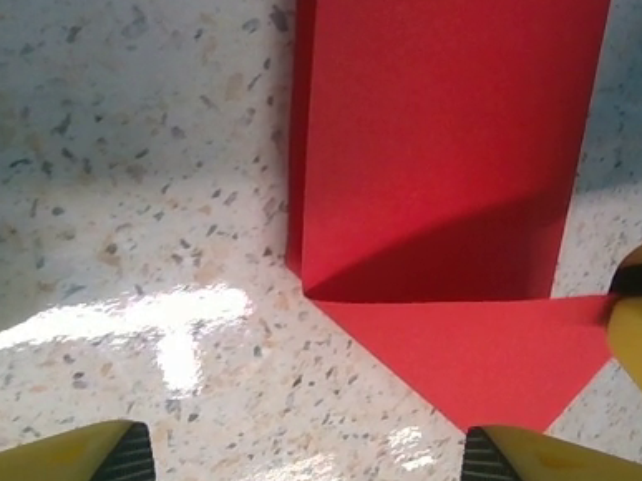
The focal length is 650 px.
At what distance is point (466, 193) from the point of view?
15.8cm

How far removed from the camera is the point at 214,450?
0.469ft

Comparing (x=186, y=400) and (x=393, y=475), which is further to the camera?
(x=393, y=475)

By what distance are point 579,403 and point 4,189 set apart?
20.9 cm

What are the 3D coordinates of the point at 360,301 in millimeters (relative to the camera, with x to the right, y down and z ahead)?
(9, 14, 148)

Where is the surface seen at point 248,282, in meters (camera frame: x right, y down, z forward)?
(-0.015, 0.009, 0.133)

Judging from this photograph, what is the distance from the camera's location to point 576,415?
0.24m

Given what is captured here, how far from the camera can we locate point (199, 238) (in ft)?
0.40

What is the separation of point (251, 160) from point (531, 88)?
78 mm

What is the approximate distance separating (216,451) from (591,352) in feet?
0.33

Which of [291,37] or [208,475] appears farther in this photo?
[208,475]

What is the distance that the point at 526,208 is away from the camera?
0.17m

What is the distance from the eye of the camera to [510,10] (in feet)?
0.48

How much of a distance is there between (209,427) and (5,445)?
0.04 meters

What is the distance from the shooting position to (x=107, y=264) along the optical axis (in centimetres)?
11.3

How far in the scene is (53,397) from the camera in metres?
0.12

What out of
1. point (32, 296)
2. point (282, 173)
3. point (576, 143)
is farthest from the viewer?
point (576, 143)
